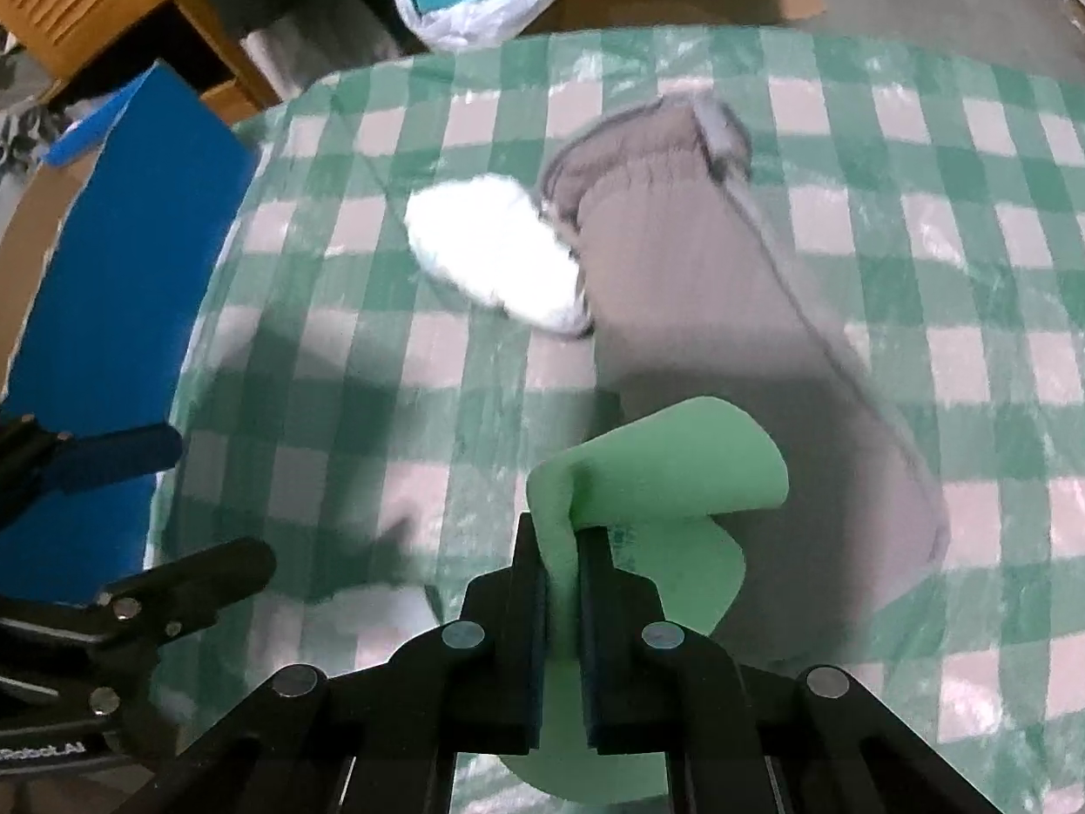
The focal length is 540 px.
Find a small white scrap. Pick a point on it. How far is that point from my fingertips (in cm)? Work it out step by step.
Where the fingertips would meet: at (561, 544), depth ≈ 12.9 cm
Small white scrap: at (480, 235), depth ≈ 20.7 cm
Forward = object depth - fingertip depth = 20.7 - 12.9 = 7.8 cm
Right of the fingertips ≈ -3.2 cm
Down from the fingertips ≈ -10.1 cm
Straight-line distance = √(forward² + right² + down²) = √(7.8² + (-3.2)² + (-10.1)²) = 13.2 cm
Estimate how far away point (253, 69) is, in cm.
65.8
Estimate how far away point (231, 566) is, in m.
0.118
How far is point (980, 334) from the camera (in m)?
0.184
